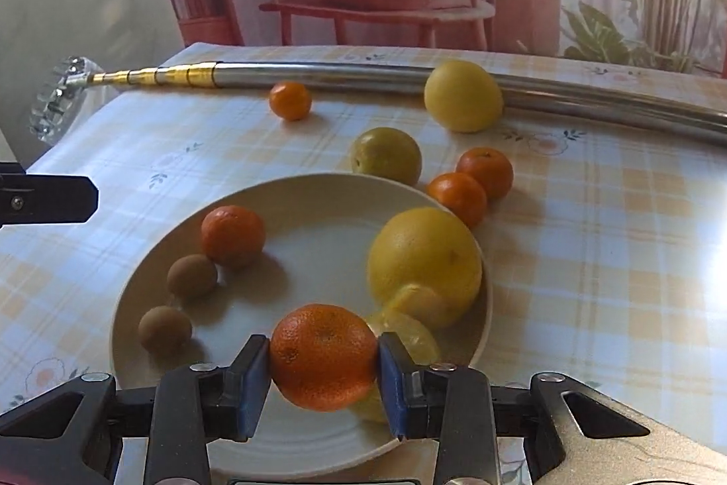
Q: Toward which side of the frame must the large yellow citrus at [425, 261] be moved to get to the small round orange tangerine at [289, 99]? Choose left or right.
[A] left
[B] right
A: A
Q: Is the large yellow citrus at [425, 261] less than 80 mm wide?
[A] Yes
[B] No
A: A
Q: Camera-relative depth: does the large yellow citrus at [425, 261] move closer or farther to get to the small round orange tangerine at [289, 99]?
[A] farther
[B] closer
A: A
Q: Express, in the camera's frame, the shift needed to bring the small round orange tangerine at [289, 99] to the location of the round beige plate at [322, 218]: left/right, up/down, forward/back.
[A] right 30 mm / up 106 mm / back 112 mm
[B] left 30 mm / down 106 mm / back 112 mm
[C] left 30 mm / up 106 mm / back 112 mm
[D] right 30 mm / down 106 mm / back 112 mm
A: D
